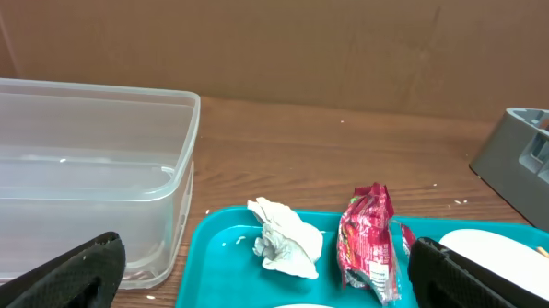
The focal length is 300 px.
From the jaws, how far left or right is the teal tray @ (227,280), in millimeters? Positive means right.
-35
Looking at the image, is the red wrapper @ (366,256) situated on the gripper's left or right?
right
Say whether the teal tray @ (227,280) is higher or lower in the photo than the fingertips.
lower
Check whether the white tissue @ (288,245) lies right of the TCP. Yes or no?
yes
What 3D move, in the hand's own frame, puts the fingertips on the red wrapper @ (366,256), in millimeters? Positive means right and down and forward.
(93, 148, 136)
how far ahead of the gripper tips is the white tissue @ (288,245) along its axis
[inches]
5
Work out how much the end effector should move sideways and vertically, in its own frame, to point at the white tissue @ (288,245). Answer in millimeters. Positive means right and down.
(18, 121)
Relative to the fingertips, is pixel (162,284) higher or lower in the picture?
lower
